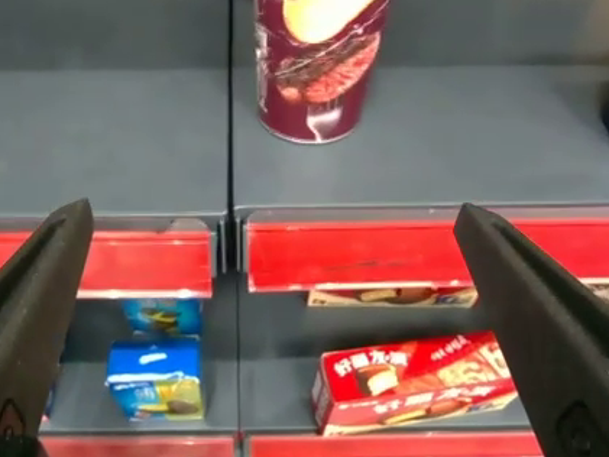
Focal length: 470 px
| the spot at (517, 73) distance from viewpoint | 14.3 inches |
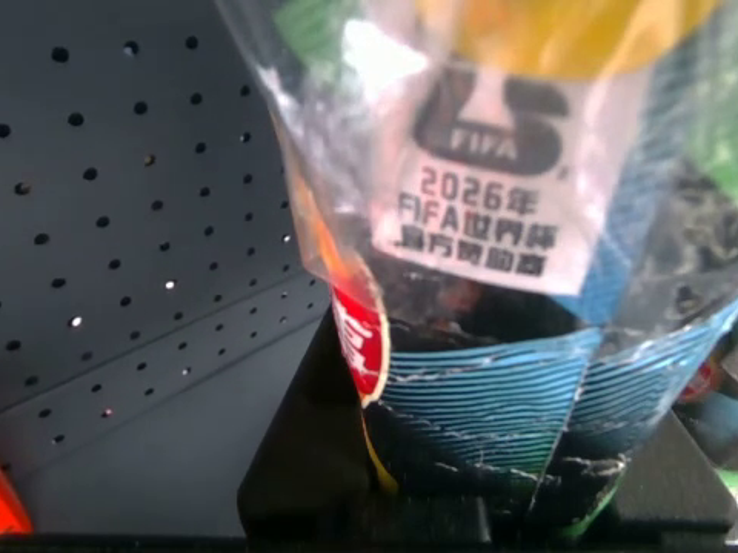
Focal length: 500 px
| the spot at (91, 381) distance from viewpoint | 11.2 inches |
